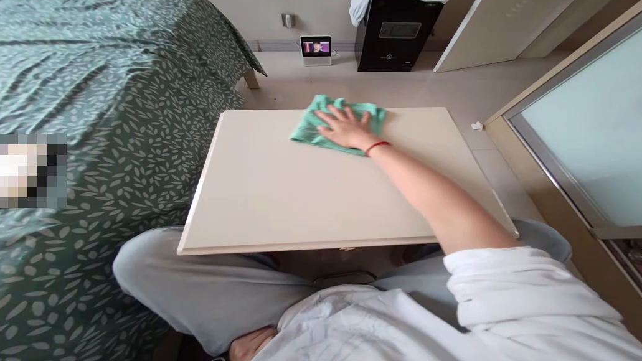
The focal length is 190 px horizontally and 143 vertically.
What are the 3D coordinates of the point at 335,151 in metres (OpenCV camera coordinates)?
(0.029, -0.076, 0.380)

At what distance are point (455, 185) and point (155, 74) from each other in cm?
77.7

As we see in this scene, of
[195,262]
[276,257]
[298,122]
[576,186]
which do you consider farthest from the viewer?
[576,186]

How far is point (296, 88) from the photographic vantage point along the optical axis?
1301mm

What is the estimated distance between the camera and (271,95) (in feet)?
4.079

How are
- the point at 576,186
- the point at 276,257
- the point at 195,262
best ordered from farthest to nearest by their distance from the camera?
the point at 576,186, the point at 276,257, the point at 195,262

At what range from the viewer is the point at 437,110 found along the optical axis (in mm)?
443

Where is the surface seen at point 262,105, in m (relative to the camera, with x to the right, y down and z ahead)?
(-0.385, -0.658, 1.301)

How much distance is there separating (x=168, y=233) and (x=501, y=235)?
1.579 ft

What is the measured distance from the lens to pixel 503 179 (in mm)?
1103

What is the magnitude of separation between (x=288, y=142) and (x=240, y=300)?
38.1 centimetres

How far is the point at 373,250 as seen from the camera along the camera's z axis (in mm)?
890

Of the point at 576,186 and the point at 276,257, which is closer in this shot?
the point at 276,257

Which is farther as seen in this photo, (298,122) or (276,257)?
(276,257)

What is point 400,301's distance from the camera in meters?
0.325

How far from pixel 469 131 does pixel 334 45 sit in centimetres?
131.4

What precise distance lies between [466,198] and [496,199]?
0.181m

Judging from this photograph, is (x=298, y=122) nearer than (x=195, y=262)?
No

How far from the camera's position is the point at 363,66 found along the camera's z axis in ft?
4.372

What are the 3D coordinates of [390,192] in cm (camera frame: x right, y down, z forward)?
(13.1, 2.9, 35.6)

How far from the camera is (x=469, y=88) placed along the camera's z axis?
1566 millimetres

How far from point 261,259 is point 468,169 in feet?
1.661

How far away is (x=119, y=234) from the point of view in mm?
394
